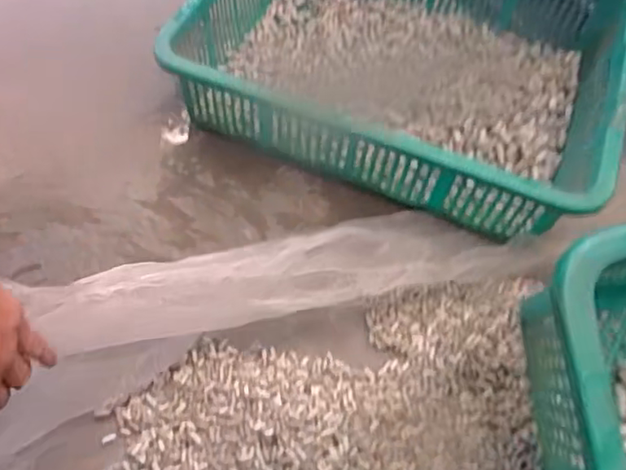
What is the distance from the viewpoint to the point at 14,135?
700mm

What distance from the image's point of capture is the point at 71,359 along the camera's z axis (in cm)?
51.7

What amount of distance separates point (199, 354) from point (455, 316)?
254 mm

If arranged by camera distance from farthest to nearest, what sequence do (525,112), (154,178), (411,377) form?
(525,112) > (154,178) > (411,377)

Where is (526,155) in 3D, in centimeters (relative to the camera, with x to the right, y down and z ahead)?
(23.7, -9.0, 70.7)

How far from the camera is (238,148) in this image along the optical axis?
71.0 cm

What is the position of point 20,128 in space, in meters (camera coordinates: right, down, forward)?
(-0.359, -0.131, 0.707)

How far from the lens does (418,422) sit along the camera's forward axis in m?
0.561

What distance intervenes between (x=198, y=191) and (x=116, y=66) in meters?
0.235

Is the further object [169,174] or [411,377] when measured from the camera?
[169,174]

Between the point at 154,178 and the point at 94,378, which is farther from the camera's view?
the point at 154,178

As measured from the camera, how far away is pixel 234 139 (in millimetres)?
716

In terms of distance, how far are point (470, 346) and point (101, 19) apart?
2.098 ft

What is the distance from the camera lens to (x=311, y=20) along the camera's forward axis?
830 millimetres

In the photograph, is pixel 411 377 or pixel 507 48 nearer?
pixel 411 377

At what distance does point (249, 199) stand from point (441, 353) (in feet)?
0.837

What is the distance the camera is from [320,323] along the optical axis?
59.9 centimetres

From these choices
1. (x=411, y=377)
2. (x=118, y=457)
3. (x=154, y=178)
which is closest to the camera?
(x=118, y=457)

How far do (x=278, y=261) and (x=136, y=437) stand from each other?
0.208m

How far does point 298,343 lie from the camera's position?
59.1 centimetres

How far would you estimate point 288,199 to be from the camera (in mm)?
695

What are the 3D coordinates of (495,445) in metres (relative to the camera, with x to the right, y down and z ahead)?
(0.156, 0.181, 0.559)

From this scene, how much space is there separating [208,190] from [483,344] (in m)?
0.328
